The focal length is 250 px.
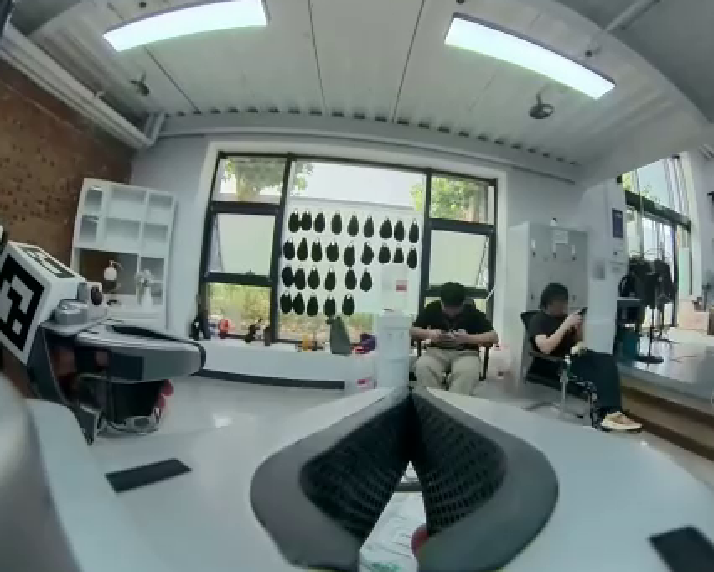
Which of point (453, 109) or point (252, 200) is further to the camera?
point (252, 200)

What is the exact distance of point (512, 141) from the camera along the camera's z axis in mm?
2320

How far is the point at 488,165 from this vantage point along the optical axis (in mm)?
2568

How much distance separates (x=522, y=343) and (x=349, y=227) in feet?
7.58

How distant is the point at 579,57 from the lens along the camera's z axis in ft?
3.10

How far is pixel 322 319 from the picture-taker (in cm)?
299.8

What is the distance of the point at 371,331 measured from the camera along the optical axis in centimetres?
299.8

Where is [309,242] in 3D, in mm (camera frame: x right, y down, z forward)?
(-562, -499, 2964)

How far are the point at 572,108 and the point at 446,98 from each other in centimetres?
123.7

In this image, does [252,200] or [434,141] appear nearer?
[434,141]

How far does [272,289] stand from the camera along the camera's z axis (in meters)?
2.97

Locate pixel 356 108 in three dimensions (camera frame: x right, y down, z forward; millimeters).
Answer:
(-80, -1809, 2275)

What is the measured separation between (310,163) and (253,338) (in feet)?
7.09

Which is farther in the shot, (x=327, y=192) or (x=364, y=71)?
(x=327, y=192)

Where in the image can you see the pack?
(394, 542)

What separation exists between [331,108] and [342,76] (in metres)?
0.52

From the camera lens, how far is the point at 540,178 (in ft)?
8.42

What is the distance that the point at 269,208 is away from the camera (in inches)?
116.71
